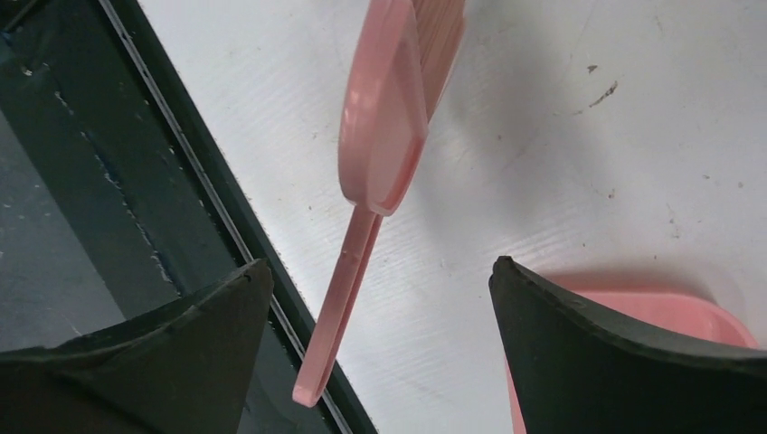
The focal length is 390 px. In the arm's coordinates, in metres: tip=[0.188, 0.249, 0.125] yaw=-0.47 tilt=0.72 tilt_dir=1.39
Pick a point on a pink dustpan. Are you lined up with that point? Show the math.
Pink dustpan: pixel (683, 314)
Spot straight below the gripper: (421, 213)
Offset right in the image ~ 0.155 m
Offset up in the image ~ -0.051 m
Image right, in the arm's axes = (cos(yaw), sin(yaw)) = (cos(-0.47), sin(-0.47)) = (0.892, -0.453)
Image up, in the arm's axes = (-sin(yaw), cos(yaw)) = (0.453, 0.892)
Move = offset right * image right + offset up * image up = 0.155 * (0.892, -0.453) + (-0.051) * (0.453, 0.892) = (0.115, -0.116) m
Goal = tip + move = (0.188, 0.249) + (0.115, -0.116) = (0.303, 0.133) m
Length of the move = sqrt(0.115**2 + (-0.116)**2) = 0.163 m
Lined up (within 0.02 m)? 0.163 >= 0.02, so no
